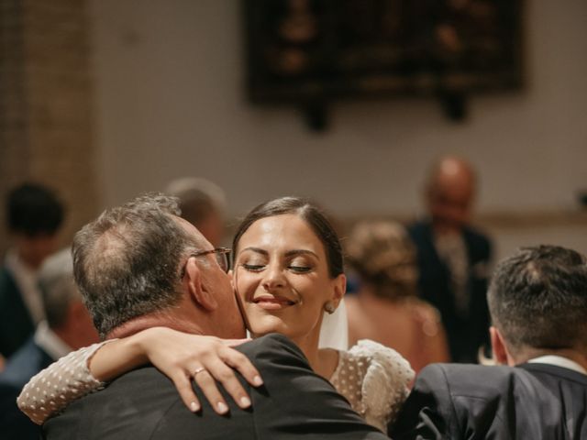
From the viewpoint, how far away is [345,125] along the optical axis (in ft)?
26.1

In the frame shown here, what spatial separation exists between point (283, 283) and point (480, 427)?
0.59 meters

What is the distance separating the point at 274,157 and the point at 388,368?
16.4ft

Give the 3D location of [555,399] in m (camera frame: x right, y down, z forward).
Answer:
(0.62, 0.43, 2.70)

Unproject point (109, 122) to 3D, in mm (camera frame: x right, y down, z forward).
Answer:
(-1269, -674, 7836)

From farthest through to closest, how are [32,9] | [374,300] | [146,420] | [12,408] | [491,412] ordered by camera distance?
[32,9], [374,300], [12,408], [491,412], [146,420]

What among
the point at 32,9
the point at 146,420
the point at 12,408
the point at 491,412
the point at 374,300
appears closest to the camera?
the point at 146,420

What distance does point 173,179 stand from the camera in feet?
25.8

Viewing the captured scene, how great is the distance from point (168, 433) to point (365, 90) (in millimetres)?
5681

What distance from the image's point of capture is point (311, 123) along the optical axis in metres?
7.92

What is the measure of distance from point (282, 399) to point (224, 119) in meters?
5.77

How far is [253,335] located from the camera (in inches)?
109

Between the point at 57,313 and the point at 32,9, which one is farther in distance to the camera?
the point at 32,9

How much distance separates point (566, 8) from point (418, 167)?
58.2 inches

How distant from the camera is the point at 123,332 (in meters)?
2.47

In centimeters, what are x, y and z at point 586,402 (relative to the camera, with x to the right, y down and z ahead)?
(70, 44, 272)

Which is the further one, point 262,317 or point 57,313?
point 57,313

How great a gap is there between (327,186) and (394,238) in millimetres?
2915

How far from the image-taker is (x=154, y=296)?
243 cm

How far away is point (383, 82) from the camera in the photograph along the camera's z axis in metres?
7.72

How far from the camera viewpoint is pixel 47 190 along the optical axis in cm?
575

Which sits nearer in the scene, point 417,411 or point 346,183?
point 417,411

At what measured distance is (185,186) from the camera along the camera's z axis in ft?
17.6
